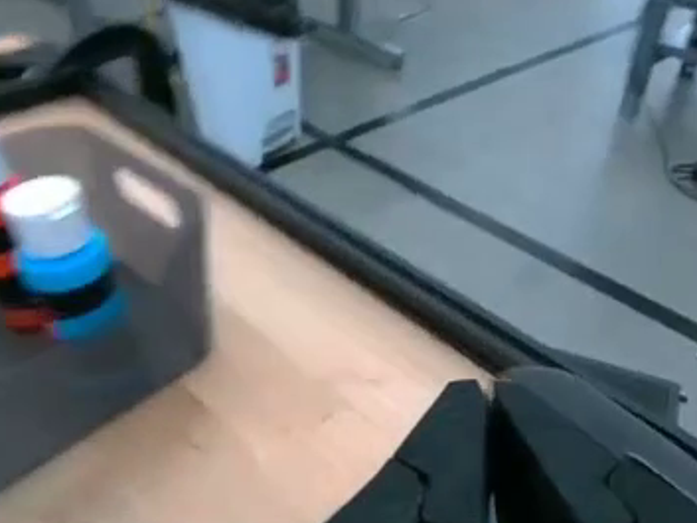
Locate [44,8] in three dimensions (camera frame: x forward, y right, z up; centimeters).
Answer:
(322.2, -141.7, 118.7)

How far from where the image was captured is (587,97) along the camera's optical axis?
8.703 ft

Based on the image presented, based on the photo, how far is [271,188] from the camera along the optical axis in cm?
43.6

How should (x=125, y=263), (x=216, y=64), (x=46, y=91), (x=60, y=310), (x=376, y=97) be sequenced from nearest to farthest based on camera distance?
(x=60, y=310) → (x=125, y=263) → (x=46, y=91) → (x=216, y=64) → (x=376, y=97)

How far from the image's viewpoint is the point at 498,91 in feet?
8.867

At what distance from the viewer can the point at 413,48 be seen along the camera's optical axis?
10.055ft

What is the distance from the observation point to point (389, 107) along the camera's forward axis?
2.556 metres

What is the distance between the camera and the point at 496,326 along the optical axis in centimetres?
32.0

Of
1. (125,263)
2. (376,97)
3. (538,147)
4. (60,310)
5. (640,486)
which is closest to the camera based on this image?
(640,486)

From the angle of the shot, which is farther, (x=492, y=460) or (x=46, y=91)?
(x=46, y=91)

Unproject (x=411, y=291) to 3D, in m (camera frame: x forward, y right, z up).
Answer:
(0.350, 0.036, -0.017)

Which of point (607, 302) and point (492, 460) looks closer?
point (492, 460)

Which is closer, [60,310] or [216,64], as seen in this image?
[60,310]

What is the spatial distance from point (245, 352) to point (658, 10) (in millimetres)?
2424

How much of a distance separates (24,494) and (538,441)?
10.47 inches

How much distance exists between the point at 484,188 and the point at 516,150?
1.022 ft

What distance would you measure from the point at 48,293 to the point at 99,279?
0.066 feet

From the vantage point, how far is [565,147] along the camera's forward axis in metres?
2.301

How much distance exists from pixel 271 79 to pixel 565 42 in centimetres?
182.5

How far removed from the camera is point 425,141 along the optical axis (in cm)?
233.9

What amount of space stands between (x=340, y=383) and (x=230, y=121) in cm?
181.8

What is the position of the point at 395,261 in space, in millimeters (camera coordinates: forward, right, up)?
(364, 28, 0)

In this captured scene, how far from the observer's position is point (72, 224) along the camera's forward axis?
0.265 meters
